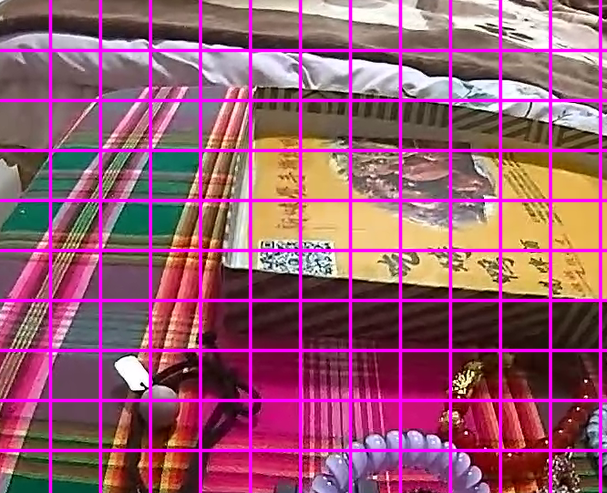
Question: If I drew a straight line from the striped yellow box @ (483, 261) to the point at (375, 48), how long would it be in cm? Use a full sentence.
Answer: The vector from the striped yellow box @ (483, 261) to the point at (375, 48) has a length of 61 cm.

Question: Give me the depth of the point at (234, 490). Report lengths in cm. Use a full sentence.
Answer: Measured from the camera, the point at (234, 490) is 18 cm away.

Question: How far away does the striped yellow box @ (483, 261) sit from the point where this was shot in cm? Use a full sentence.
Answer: The distance from the camera to the striped yellow box @ (483, 261) is 30 cm.

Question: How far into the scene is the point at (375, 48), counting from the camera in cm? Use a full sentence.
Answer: The point at (375, 48) has a depth from the camera of 82 cm.

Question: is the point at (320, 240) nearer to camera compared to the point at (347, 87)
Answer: yep

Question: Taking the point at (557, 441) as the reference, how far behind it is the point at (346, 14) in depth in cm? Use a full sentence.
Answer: Subtracting the depth of the point at (557, 441) from that of the point at (346, 14) gives 84 cm.

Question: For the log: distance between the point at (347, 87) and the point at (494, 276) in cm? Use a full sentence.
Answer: The Euclidean distance from the point at (347, 87) to the point at (494, 276) measures 50 cm.

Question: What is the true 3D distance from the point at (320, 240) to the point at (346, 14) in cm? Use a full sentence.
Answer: From the point at (320, 240) to the point at (346, 14) it is 87 cm.

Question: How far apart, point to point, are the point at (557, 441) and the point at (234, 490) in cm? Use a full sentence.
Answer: The estimated distance from the point at (234, 490) to the point at (557, 441) is 13 cm.

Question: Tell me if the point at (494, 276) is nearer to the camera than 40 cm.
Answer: yep

